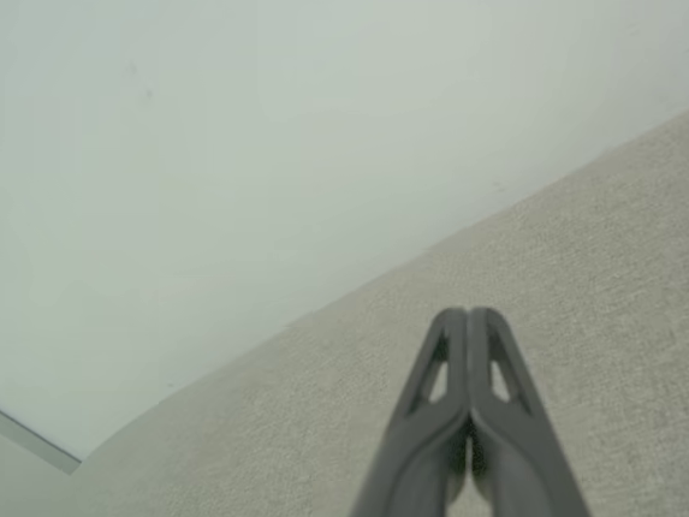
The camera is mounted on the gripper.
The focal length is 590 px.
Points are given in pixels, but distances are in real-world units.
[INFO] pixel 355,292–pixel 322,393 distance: 16 cm
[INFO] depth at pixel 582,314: 30 cm
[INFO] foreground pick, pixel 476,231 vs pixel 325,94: pixel 476,231
